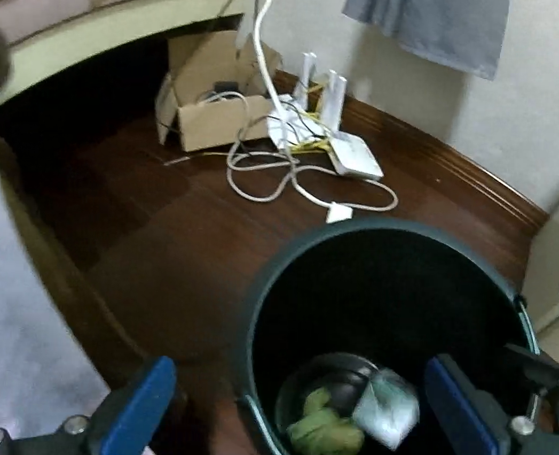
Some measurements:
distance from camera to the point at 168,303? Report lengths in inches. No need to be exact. 19 in
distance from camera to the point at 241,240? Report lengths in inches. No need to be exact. 23 in
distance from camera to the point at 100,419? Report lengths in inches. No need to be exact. 3 in
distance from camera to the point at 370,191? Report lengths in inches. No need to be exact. 27 in
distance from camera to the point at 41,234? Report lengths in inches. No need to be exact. 18 in
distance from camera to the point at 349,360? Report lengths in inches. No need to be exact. 17 in
